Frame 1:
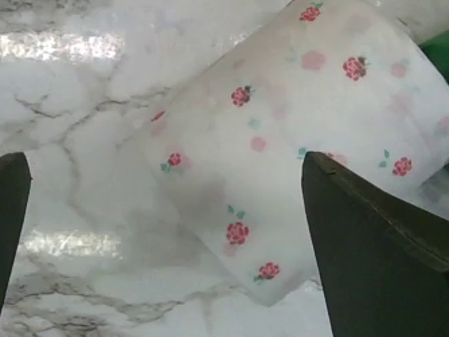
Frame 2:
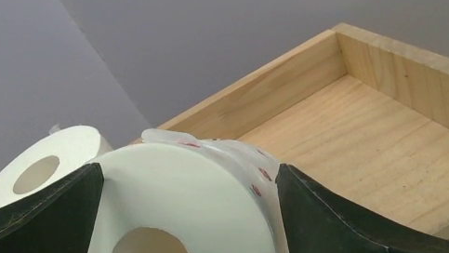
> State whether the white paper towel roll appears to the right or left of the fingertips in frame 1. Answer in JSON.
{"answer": "right"}
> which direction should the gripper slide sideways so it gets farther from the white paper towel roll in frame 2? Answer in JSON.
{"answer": "right"}
